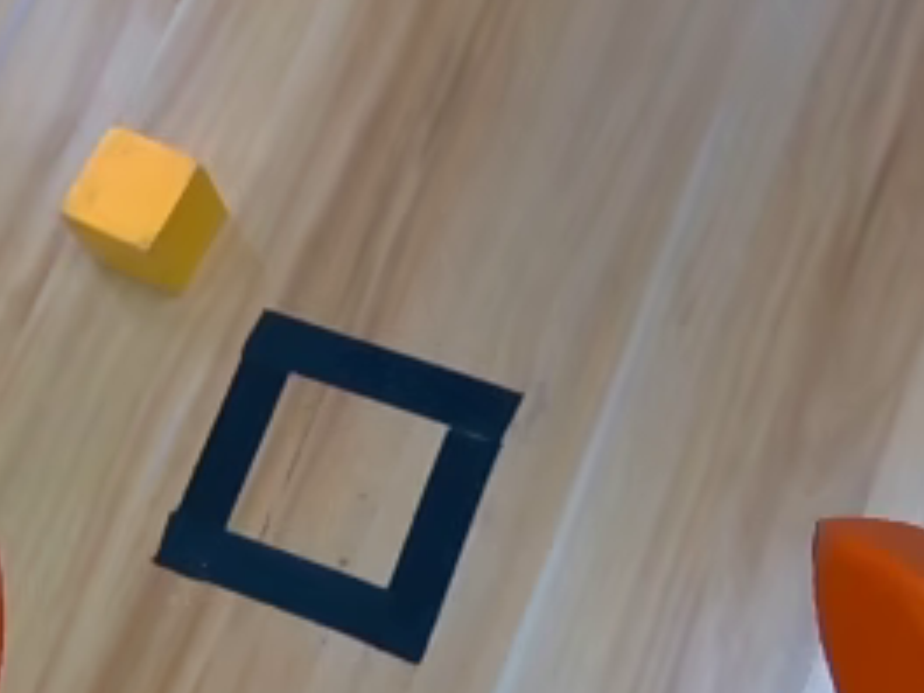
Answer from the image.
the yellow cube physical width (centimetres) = 5
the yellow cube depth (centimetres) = 49
